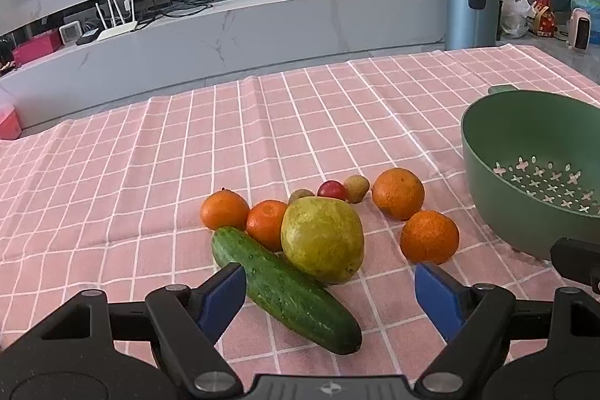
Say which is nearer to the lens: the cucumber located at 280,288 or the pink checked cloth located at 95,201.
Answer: The cucumber.
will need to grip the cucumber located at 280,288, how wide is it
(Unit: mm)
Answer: 36 mm.
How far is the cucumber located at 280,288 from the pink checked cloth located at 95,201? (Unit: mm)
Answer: 282 mm.
